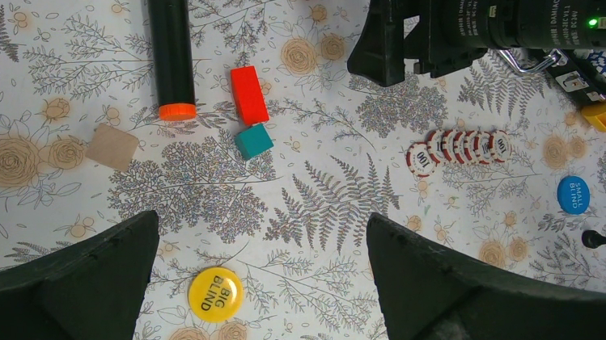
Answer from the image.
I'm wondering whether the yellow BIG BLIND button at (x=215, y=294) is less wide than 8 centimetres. Yes.
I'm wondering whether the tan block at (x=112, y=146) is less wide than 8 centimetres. Yes.
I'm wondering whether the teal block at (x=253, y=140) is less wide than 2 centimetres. No.
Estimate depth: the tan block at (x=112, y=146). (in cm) About 30.2 centimetres.
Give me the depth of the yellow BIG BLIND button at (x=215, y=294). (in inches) About 12.5 inches.
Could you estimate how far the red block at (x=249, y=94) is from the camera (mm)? About 327 millimetres.
